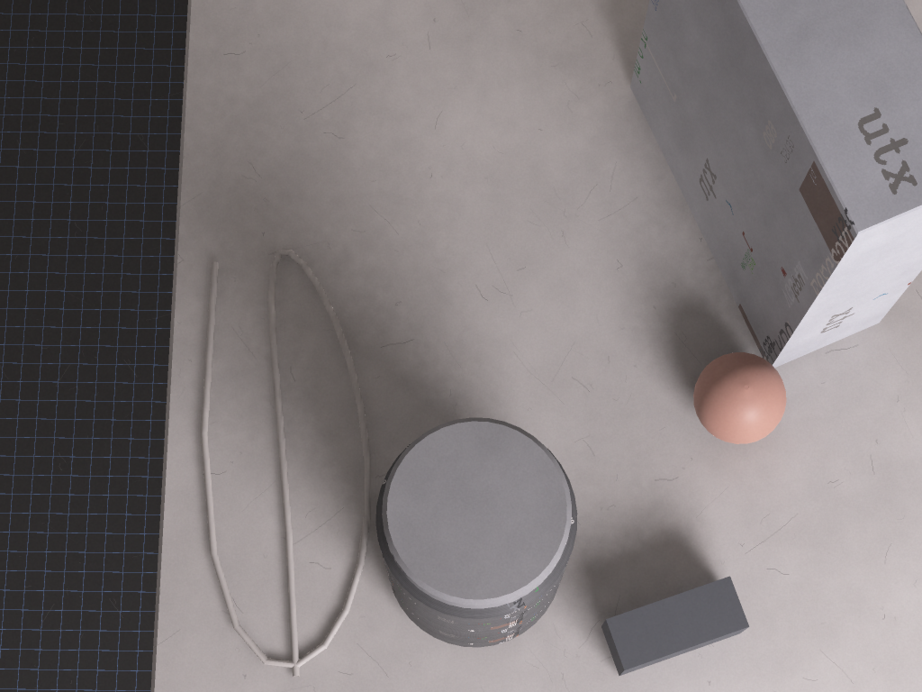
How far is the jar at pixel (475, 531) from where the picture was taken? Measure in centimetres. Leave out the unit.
74.4
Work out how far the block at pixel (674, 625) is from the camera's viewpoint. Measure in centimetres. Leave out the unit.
84.5
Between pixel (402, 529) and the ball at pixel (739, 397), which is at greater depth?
ball at pixel (739, 397)
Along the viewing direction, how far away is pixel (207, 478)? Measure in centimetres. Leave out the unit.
88.9
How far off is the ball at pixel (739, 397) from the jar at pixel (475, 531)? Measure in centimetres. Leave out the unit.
17.4
